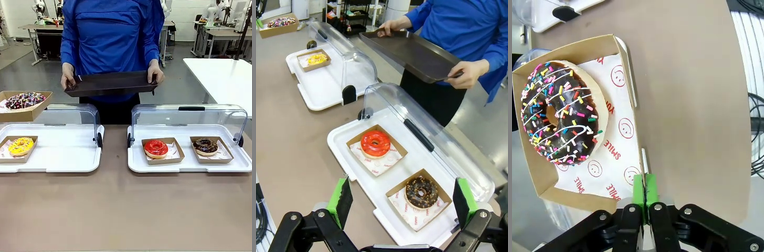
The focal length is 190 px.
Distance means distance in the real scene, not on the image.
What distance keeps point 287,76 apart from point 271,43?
256.1cm

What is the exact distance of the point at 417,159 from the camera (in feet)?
1.91

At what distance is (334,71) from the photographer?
0.82 meters

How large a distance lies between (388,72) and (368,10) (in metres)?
1.29

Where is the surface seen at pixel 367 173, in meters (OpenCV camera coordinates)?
(-0.042, 0.135, 0.531)

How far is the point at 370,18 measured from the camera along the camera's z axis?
318.5 centimetres

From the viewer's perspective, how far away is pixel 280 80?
29.83 inches

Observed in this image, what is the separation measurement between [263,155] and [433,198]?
1.741ft

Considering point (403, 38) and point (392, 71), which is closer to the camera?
point (403, 38)

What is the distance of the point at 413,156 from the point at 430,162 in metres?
0.06

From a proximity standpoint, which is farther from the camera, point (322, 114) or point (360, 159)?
point (322, 114)

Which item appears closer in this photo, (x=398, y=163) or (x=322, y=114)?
(x=398, y=163)

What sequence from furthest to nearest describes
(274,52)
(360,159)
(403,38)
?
(274,52), (403,38), (360,159)

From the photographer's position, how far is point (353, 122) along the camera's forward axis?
2.037 ft

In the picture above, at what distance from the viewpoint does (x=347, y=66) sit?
24.13 inches

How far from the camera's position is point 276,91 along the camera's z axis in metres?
0.71

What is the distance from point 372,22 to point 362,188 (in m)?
3.14

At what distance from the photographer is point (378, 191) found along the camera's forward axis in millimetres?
499

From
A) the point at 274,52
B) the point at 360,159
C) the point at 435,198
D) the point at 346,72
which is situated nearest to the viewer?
the point at 435,198

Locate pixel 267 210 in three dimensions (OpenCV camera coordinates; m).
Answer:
(-0.412, 0.293, 0.540)

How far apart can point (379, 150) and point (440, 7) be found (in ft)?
1.98

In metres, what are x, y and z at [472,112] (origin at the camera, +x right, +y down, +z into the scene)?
(1.126, -0.180, 2.203)

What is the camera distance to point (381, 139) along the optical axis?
0.57m
